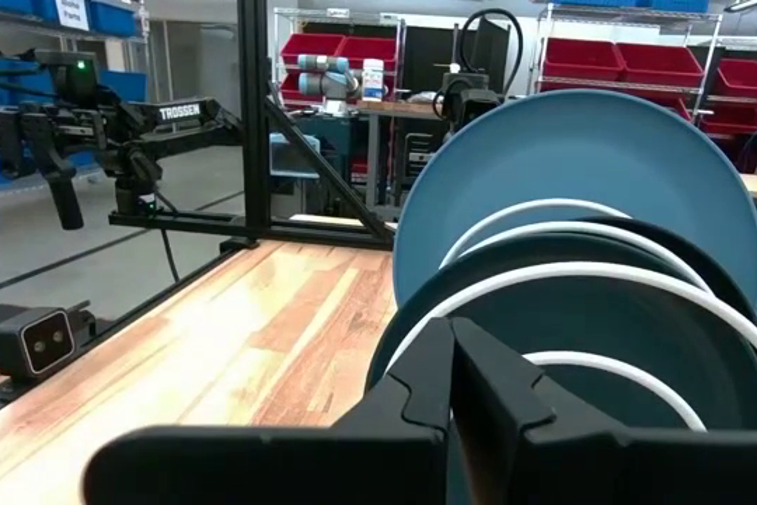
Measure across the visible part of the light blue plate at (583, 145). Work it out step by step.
Real span ≈ 24.5 cm
Opposite edges: (410, 197), (750, 198)
Span in the image = √((750 - 410)² + (198 - 197)²) = 340 px
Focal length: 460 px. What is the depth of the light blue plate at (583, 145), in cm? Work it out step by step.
Depth = focal length · real span / span in the image = 460 · 24.5 / 340 = 33.1 cm
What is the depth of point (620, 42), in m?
3.57
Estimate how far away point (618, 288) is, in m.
0.16
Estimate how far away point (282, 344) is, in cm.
46.6
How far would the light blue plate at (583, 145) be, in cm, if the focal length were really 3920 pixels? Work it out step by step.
Depth = focal length · real span / span in the image = 3920 · 24.5 / 340 = 282.5 cm
